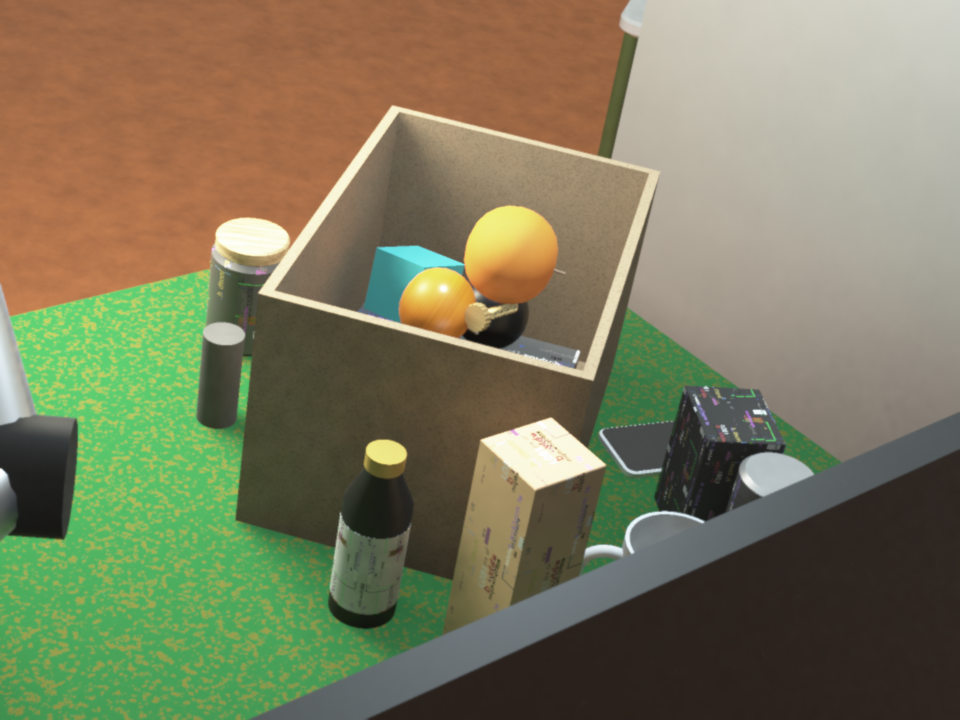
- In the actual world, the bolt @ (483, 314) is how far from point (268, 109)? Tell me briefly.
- Around 228 cm, point to point.
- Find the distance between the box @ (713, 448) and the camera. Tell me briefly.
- 136 cm from the camera.
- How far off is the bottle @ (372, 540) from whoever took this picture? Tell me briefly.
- Roughly 123 cm.
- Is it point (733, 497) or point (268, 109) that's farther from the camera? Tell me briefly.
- It would be point (268, 109).
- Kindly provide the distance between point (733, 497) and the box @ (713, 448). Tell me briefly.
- Just about 4 cm.
